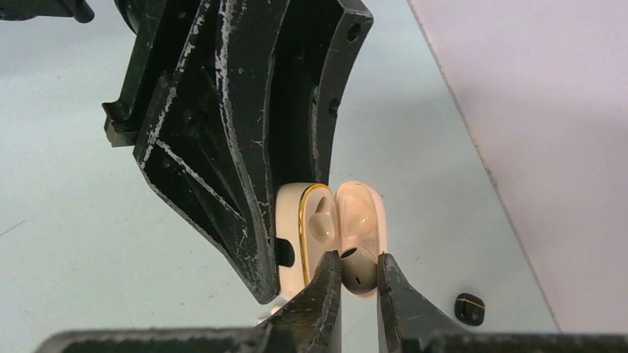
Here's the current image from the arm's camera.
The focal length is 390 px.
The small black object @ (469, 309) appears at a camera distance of 57 cm.
